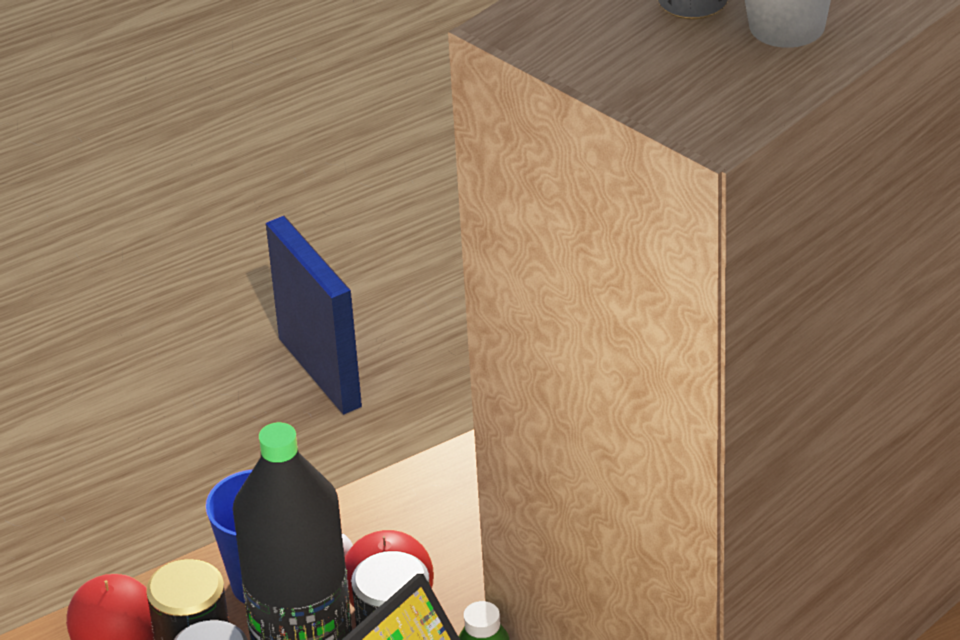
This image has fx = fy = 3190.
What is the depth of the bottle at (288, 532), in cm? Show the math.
Actual size ≈ 8.6 cm
Edge pixels: (236, 538), (341, 527)
Size in pixels = √((341 − 236)² + (538 − 527)²) = 106 px
Distance = focal length × actual size ÷ size in pixels = 3190 × 8.6 ÷ 106 = 258.8 cm
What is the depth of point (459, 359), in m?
4.54
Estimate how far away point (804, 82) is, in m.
2.30
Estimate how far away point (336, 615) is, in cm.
267.8
